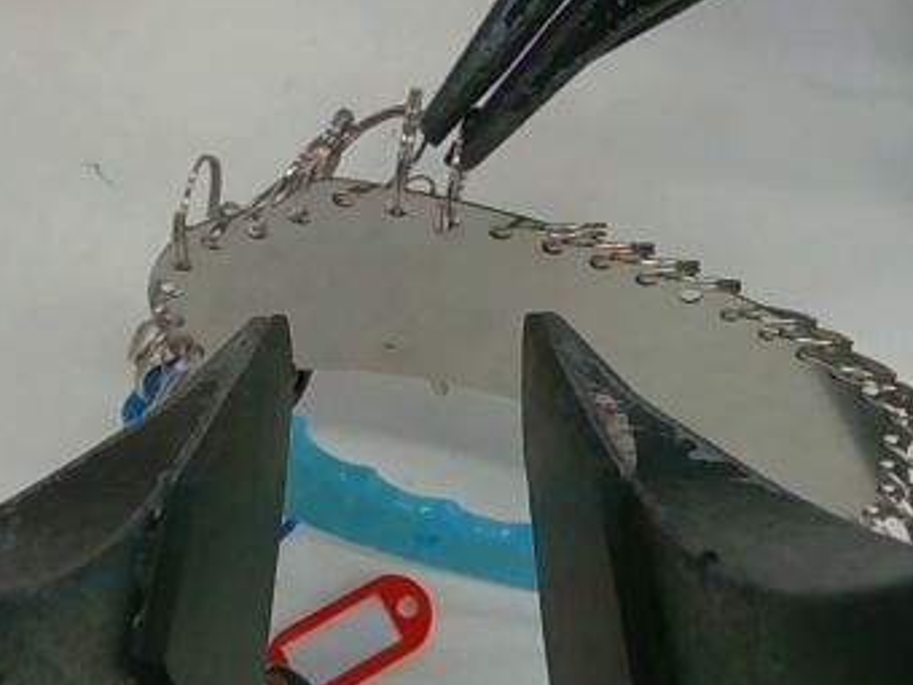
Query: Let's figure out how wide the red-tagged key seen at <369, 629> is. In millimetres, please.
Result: 21 mm
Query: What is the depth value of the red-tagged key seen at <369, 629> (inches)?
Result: 11.3 in
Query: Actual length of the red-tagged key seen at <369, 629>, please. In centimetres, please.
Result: 3.9 cm
